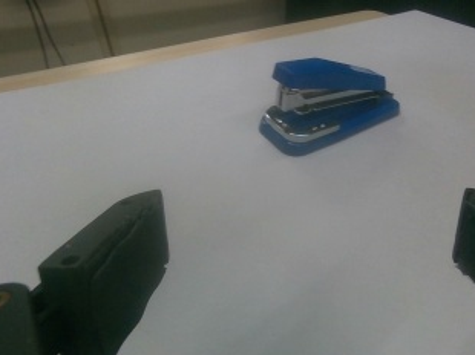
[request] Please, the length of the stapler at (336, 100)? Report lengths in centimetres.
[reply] 11.0 centimetres
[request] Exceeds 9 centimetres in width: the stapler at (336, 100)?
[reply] no
